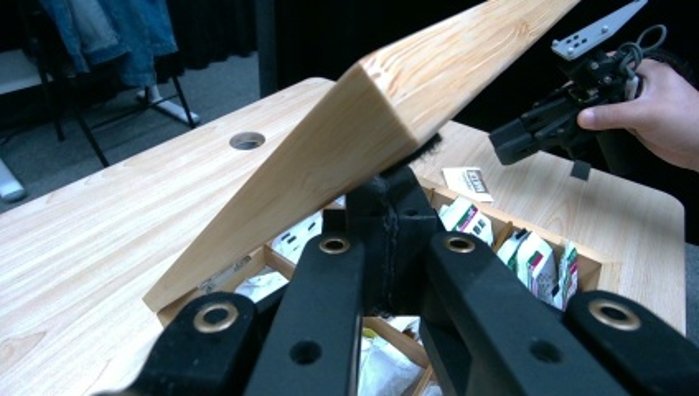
- Distance of the lid at [396, 108] from the lens?
- Approx. 59 millimetres.
- How far away does the point at [213, 22] sit from the point where this was shot?
- Approx. 2380 millimetres.
- Give the range difference of the point at [42, 89] relative to the point at [68, 357].
- Approx. 1539 millimetres.
- Depth-wise, how much farther is the point at [236, 18] than the point at [551, 269]?
- Approx. 2233 millimetres.
- Of the two, the point at [154, 56] and the point at [132, 190], which one is farther back?
- The point at [154, 56].
